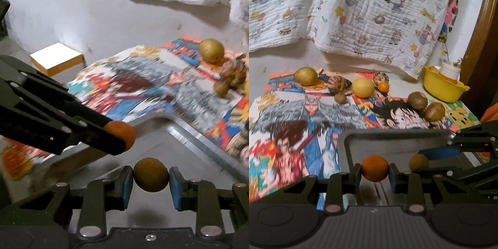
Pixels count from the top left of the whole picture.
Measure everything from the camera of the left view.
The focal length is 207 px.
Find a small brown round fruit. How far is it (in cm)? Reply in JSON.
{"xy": [150, 174], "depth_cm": 14.3}
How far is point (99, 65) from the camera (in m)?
0.376
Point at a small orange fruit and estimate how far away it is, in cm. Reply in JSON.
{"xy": [121, 131], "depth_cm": 19.4}
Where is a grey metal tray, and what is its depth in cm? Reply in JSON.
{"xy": [193, 138], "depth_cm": 25.3}
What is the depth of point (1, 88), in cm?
11.0
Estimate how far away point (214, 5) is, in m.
0.417
